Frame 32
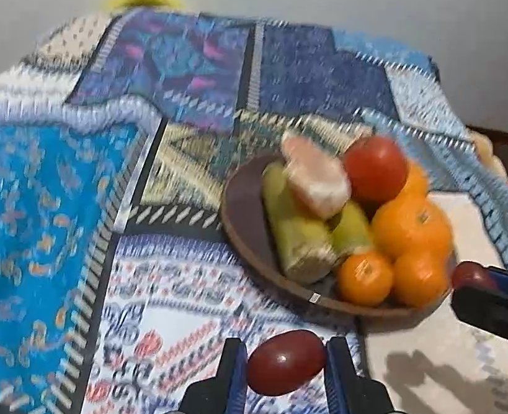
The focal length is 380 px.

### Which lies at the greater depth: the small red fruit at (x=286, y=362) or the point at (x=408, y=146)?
point at (x=408, y=146)

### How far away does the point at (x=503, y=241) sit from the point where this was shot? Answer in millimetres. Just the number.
325

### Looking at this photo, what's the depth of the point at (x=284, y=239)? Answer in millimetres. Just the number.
231

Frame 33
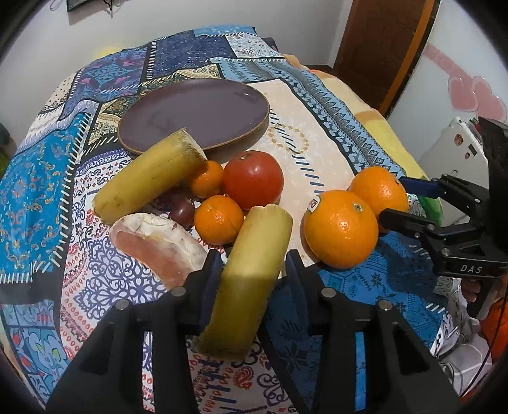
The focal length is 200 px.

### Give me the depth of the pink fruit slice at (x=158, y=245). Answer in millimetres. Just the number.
121

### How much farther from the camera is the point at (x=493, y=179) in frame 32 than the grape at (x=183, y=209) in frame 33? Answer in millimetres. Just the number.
258

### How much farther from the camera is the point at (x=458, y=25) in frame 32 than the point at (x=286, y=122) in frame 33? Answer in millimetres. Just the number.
1136

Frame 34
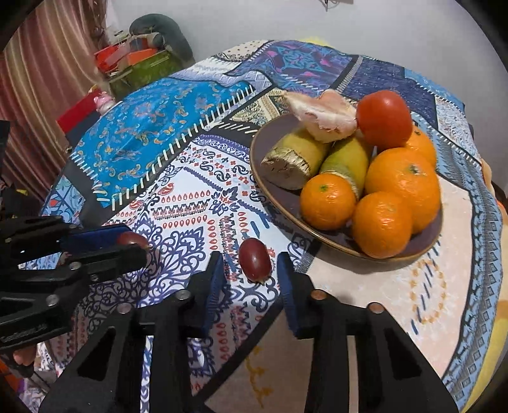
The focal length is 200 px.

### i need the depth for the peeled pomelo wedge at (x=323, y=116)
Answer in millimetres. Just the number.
109

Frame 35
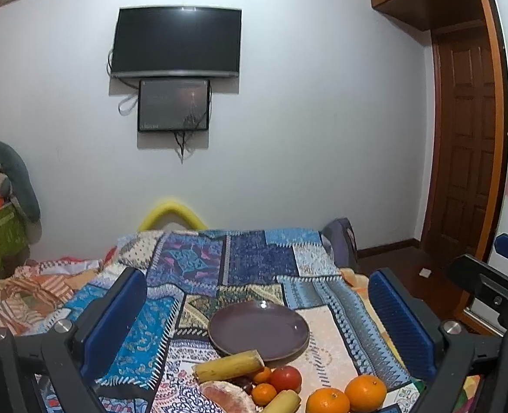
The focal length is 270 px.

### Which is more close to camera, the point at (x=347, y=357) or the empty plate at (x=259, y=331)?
point at (x=347, y=357)

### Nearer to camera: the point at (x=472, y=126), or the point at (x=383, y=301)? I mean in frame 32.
point at (x=383, y=301)

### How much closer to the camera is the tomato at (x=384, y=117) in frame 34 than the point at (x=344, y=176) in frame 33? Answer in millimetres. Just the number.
99

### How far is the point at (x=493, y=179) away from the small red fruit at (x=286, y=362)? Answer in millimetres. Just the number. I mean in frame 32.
417

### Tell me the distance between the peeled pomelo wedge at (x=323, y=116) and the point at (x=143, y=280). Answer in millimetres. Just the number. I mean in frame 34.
170

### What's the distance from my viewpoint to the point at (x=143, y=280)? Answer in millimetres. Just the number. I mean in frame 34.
124

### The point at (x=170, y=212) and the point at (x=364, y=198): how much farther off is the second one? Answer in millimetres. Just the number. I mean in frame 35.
388

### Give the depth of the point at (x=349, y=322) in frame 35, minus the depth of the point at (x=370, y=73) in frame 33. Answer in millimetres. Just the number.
-819

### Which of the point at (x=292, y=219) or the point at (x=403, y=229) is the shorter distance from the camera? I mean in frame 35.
point at (x=292, y=219)

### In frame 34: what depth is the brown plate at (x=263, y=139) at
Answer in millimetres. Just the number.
167

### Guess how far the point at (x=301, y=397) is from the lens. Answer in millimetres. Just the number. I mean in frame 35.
331

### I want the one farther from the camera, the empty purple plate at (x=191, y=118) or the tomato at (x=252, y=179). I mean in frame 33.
empty purple plate

